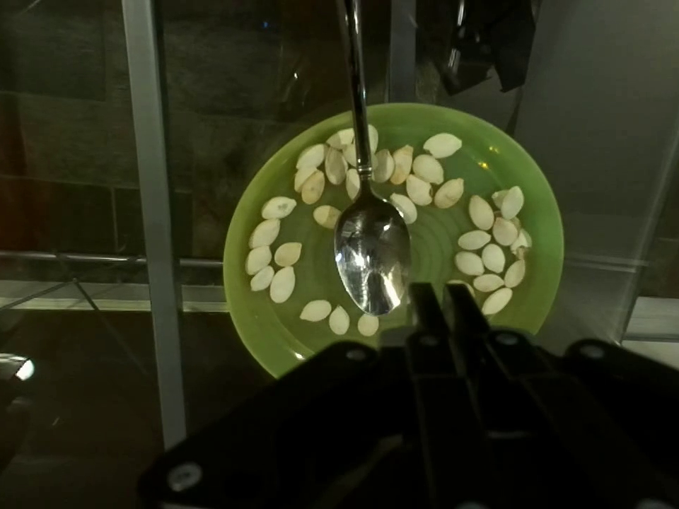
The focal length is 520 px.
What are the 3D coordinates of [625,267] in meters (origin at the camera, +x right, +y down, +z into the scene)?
(0.176, 0.008, 0.317)

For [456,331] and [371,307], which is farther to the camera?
[371,307]

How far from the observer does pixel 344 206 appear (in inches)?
10.93

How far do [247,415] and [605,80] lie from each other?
26.4 centimetres

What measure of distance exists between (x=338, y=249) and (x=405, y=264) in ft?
0.116

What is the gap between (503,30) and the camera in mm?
262

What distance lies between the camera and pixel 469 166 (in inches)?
10.83

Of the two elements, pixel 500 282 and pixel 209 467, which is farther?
pixel 500 282

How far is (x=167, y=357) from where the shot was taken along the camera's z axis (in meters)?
0.339

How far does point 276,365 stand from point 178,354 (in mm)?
76

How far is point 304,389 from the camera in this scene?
0.353 ft

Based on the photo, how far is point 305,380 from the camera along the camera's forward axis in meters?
0.111

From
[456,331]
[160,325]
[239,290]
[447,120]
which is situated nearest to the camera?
[456,331]

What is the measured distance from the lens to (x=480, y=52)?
26.6 cm

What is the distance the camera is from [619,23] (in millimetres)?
261

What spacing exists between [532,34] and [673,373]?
8.12 inches

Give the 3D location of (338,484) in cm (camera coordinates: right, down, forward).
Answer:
(0.0, 5.1, 11.5)

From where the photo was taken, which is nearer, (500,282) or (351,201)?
(351,201)

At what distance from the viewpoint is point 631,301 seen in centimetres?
32.7

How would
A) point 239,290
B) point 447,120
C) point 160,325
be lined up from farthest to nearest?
point 160,325, point 239,290, point 447,120

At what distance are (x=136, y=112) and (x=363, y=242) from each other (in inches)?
5.56

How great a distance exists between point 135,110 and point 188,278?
0.102 m

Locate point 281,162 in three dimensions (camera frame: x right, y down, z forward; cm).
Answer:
(-2.9, -4.6, 26.0)
